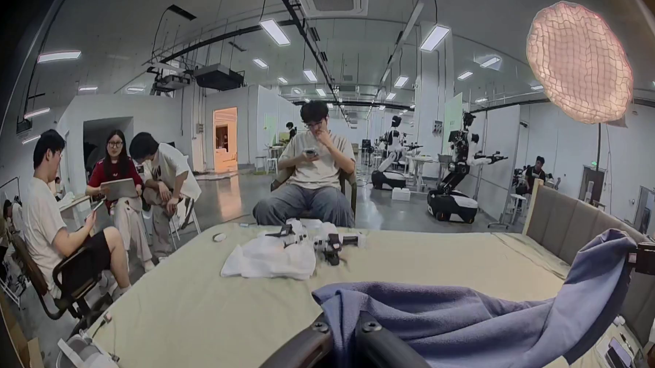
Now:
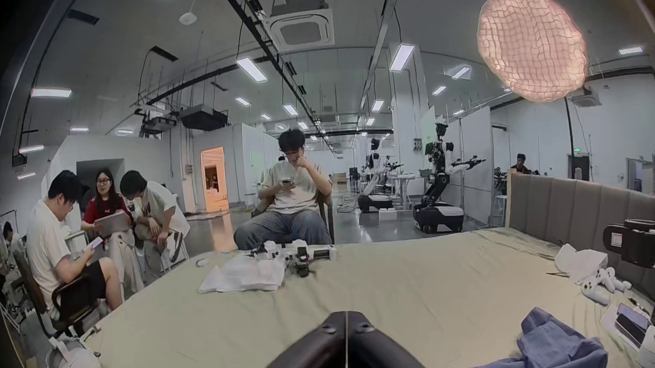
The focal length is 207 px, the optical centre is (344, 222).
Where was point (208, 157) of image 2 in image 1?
[220, 117]
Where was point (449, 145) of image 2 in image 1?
[474, 136]
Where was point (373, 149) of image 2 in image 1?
[394, 126]
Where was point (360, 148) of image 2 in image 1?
[376, 121]
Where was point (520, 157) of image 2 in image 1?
[539, 159]
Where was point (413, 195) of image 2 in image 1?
[426, 177]
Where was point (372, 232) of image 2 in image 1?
[384, 211]
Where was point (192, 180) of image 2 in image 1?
[201, 139]
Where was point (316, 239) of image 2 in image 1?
[342, 220]
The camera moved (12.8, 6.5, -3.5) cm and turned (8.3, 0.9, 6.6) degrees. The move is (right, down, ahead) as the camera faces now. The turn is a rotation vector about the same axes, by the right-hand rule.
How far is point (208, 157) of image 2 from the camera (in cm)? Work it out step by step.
In image 1: (220, 117)
Lens distortion: too large to triangulate
Depth by eye ≈ 626.0 cm
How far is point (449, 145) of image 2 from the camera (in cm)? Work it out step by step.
In image 1: (474, 136)
Lens distortion: too large to triangulate
Depth by eye ≈ 234.1 cm
